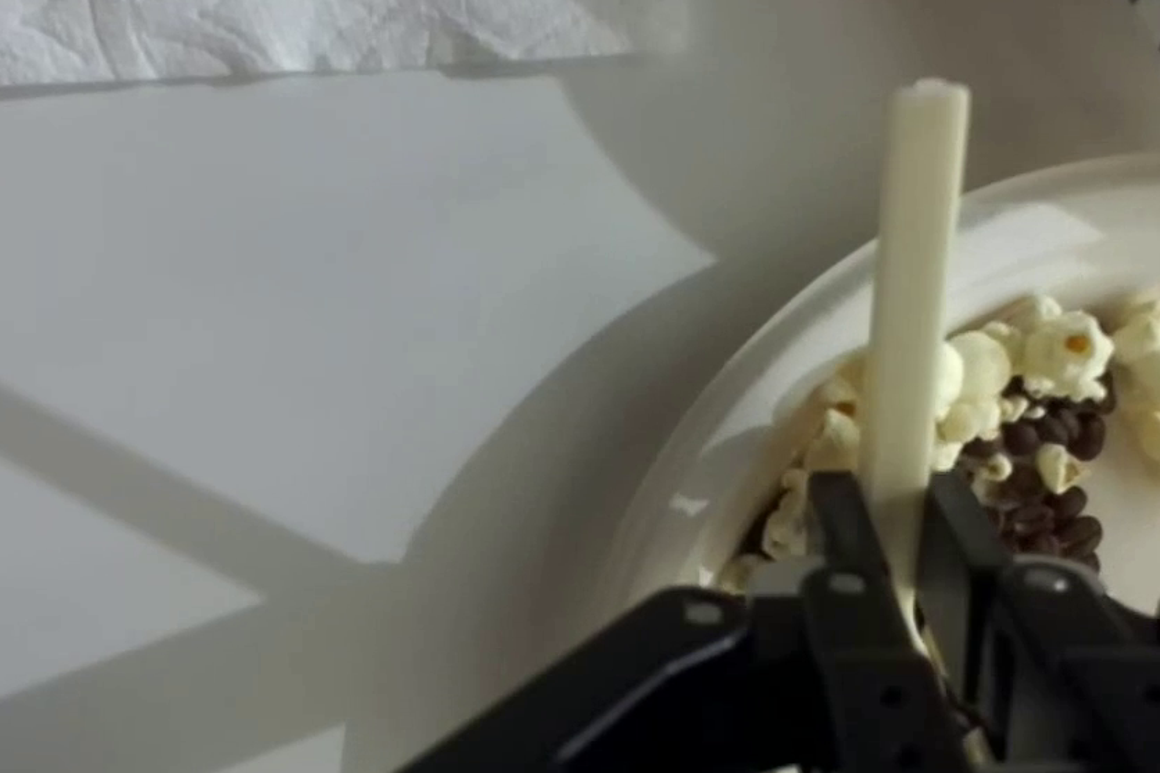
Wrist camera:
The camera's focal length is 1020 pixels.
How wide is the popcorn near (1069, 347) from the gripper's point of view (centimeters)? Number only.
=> 1.5
